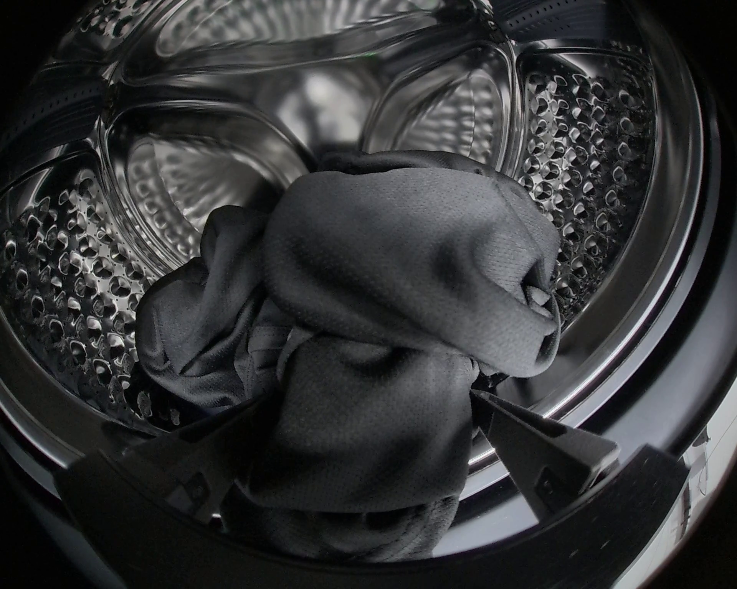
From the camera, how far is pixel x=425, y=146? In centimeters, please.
17.4 centimeters
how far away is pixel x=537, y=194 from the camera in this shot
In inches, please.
7.7 inches
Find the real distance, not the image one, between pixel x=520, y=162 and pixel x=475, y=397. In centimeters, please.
30.9 centimeters
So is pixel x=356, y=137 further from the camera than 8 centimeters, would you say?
yes
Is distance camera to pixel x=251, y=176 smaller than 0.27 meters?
yes
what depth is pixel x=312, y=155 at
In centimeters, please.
14.8 centimeters
